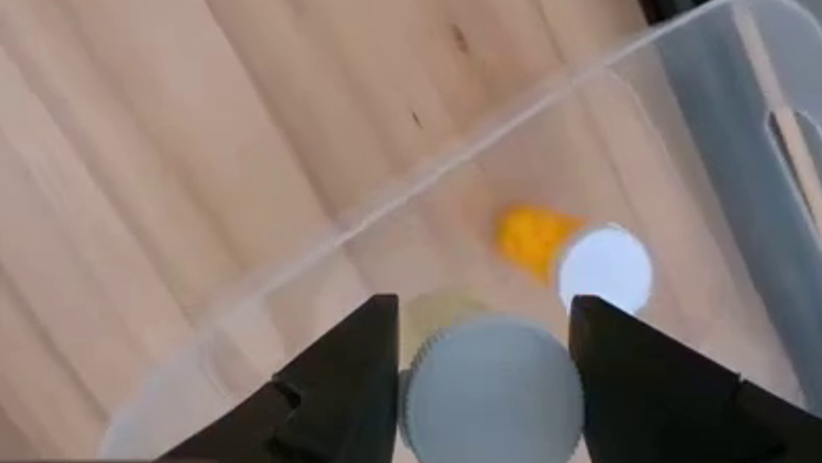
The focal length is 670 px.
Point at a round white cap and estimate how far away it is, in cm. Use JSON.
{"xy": [490, 391], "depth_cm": 8.5}
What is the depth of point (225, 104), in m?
0.203
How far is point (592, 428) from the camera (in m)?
0.093
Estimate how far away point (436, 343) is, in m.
0.086
